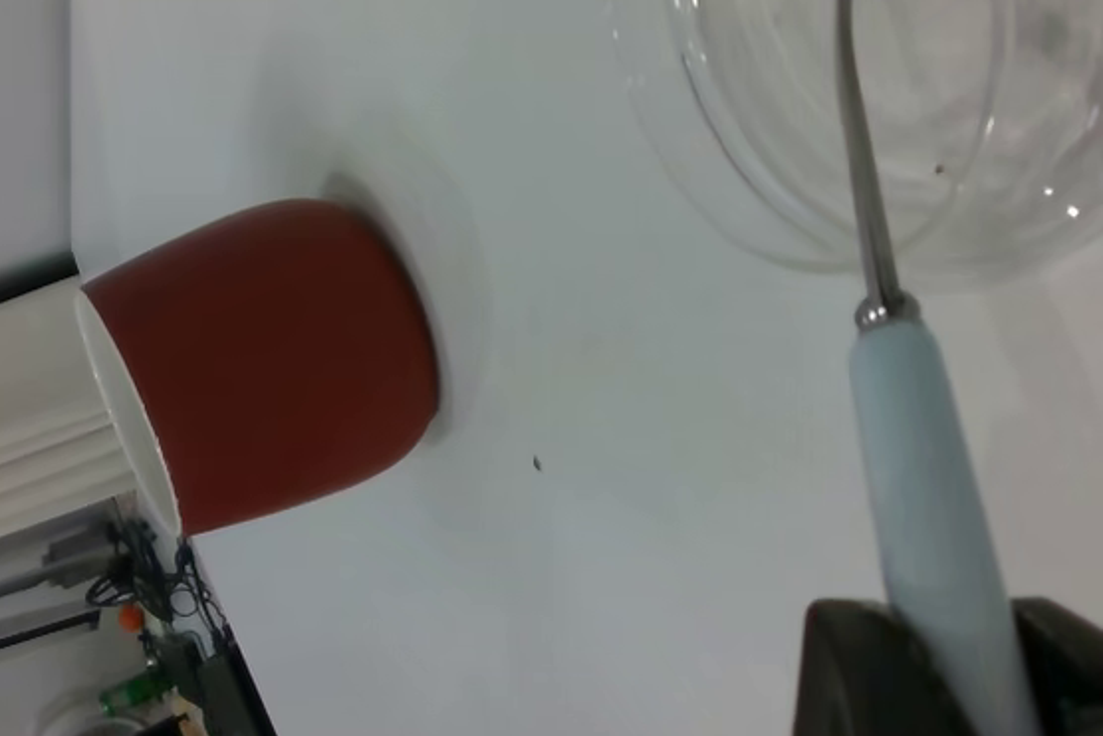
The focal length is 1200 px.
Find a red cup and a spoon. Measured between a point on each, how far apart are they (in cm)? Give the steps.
Red cup: at (262, 358), depth ≈ 34.0 cm
Spoon: at (941, 576), depth ≈ 11.6 cm
Difference in the image plane ≈ 10.3 cm
Depth difference = 34.0 − 11.6 = 22.4 cm
Distance = √(difference in the image plane² + depth difference²) = √(10.3² + 22.4²) = 24.7 cm
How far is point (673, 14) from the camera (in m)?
0.218
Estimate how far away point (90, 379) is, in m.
0.957
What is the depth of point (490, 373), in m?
0.340
